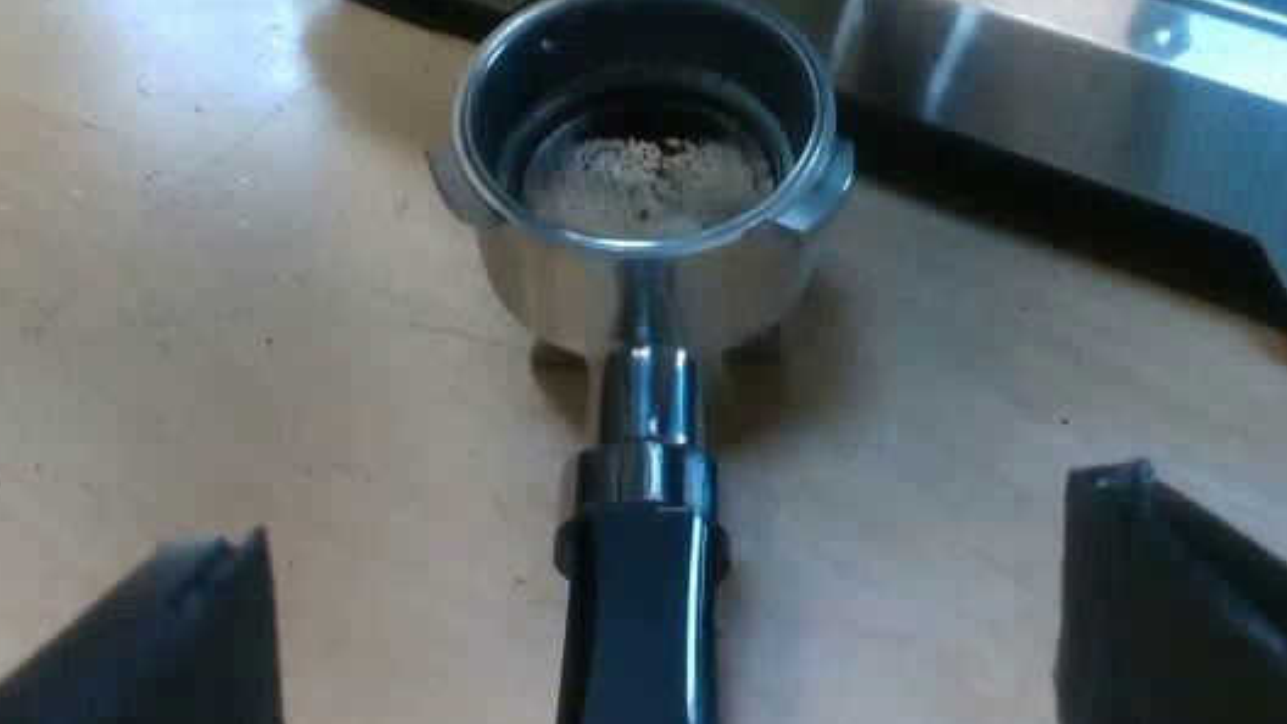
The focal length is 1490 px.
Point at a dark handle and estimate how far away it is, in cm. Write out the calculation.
Location: (642, 564)
Edge pixels: (564, 667), (713, 670)
Apparent size = √((713 - 564)² + (670 - 667)²) = 149 px
Actual size ≈ 2.0 cm
Depth = focal length · actual size / apparent size = 1490 · 2.0 / 149 = 20.0 cm
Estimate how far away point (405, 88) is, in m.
0.340
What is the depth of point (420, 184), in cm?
31.6
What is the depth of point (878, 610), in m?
0.240
